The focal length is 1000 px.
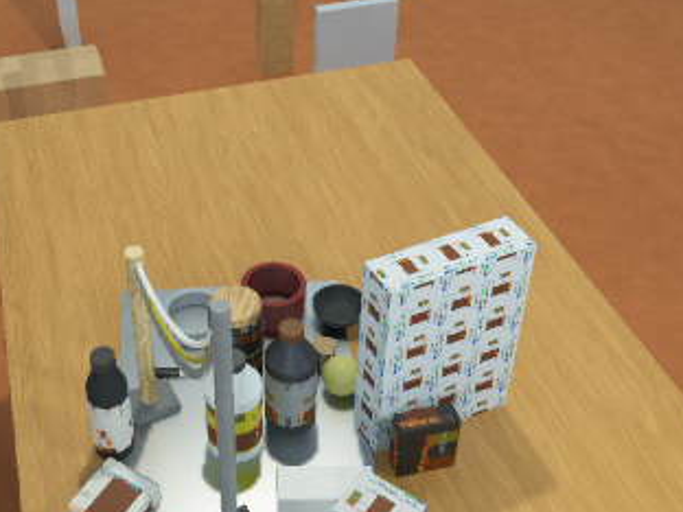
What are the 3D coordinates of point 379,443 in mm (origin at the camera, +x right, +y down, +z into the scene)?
(44, 228, 1268)

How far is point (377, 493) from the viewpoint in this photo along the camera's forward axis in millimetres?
1085

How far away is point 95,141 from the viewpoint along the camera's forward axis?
177.5 cm

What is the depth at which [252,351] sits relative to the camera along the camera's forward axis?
1274mm

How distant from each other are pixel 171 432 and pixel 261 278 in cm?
28.5

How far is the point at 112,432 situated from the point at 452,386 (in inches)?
16.42

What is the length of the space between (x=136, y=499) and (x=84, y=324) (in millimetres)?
338

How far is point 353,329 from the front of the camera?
144.7 cm

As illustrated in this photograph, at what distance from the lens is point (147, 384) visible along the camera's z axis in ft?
4.178

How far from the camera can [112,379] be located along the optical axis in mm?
1171

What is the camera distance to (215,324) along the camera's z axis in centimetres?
91.2

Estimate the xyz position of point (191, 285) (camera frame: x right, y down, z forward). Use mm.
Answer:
(-225, 45, 1498)

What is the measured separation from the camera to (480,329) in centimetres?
122.6

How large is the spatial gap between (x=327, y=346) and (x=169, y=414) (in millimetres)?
229

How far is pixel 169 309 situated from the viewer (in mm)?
1430

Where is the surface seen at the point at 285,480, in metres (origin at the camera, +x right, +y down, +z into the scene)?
(-0.067, 0.259, 1.190)
